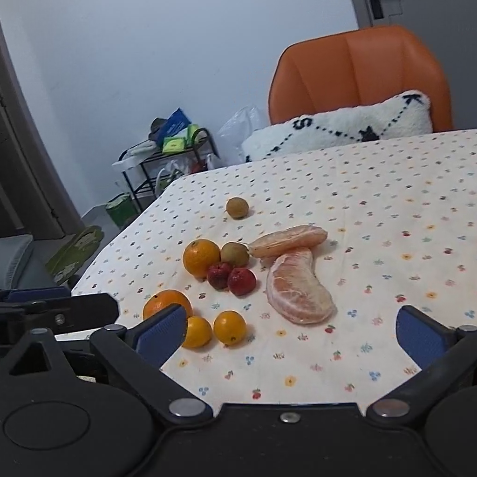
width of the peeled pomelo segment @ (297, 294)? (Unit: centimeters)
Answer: That'd be about 4.3 cm.
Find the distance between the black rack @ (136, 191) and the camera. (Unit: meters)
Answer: Its depth is about 2.225 m.
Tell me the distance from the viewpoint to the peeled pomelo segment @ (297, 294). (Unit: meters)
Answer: Estimated at 0.260 m.
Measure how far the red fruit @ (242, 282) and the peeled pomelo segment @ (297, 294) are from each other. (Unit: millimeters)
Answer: It comes to 58 mm.
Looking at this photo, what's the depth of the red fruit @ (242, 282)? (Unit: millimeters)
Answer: It's 295 mm away.
